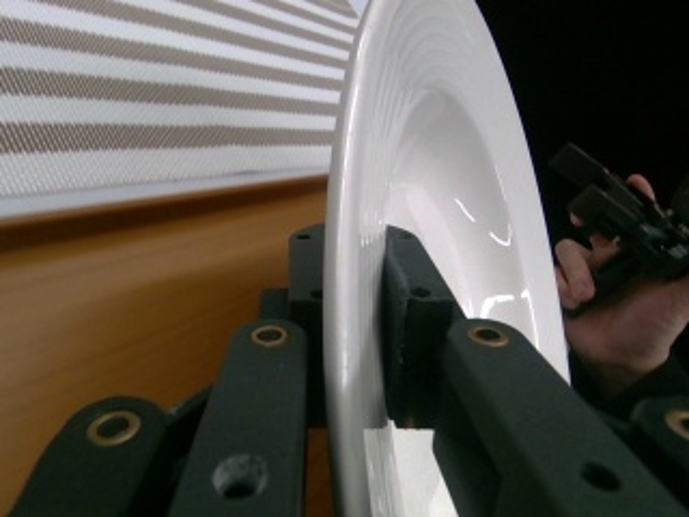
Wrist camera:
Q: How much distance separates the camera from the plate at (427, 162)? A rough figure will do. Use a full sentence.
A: Seen from the camera, the plate at (427, 162) lies at a depth of 18 cm.
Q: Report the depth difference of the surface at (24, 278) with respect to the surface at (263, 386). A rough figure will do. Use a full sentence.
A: The surface at (24, 278) is farther from the camera than the surface at (263, 386) by 5 cm.
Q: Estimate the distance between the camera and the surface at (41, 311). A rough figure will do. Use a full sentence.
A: The surface at (41, 311) has a depth from the camera of 12 cm.
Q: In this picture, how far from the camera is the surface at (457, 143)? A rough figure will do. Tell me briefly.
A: The surface at (457, 143) is at a depth of 18 cm.
